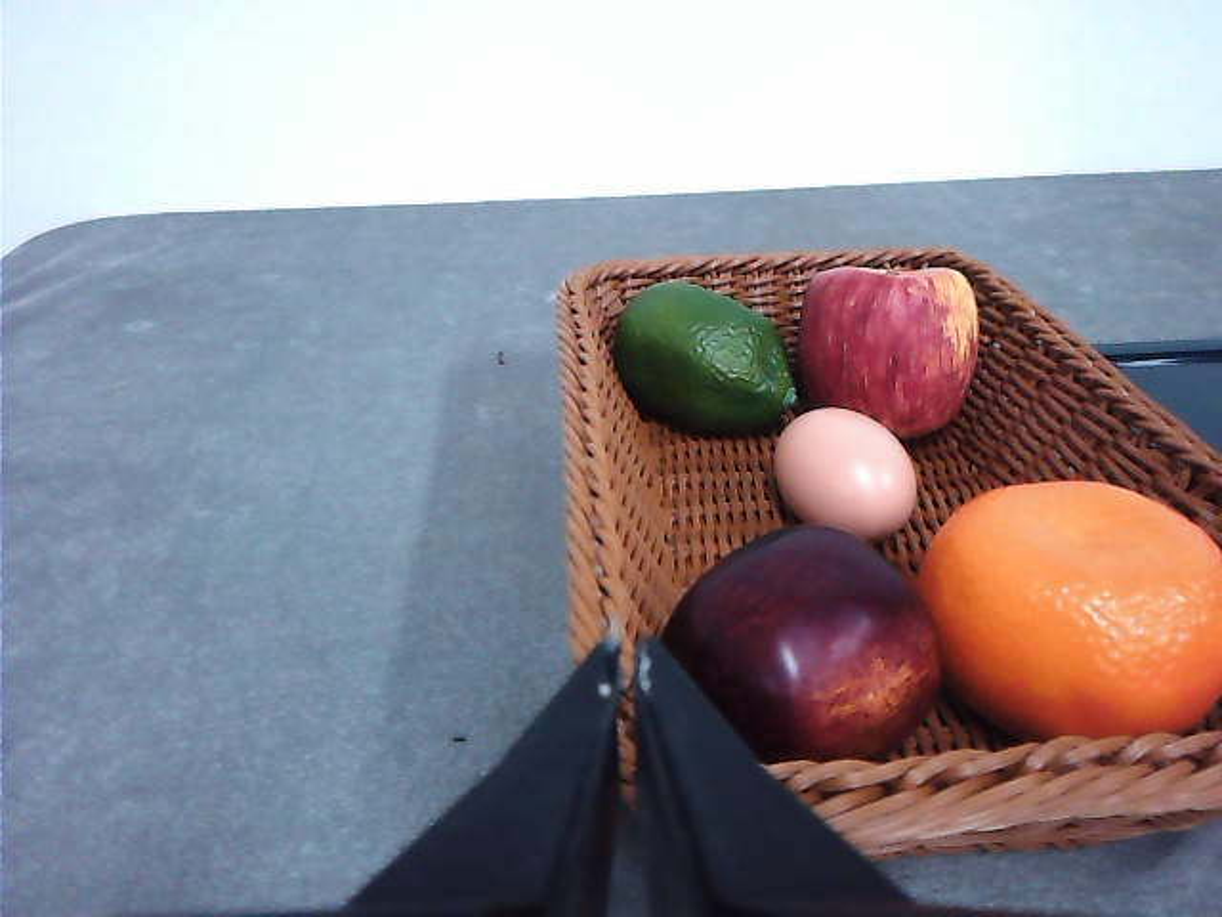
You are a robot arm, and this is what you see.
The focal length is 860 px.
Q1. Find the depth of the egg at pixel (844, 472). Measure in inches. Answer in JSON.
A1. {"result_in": 11.4}

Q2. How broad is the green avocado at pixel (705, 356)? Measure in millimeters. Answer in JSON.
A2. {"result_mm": 58}

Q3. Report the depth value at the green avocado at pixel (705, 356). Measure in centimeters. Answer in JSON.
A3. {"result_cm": 34.6}

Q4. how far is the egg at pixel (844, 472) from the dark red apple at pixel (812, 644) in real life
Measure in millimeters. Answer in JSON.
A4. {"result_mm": 104}

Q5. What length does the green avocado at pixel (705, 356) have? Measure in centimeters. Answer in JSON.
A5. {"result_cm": 8.2}

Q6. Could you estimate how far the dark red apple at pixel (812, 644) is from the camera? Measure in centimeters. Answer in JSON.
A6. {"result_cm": 19.6}

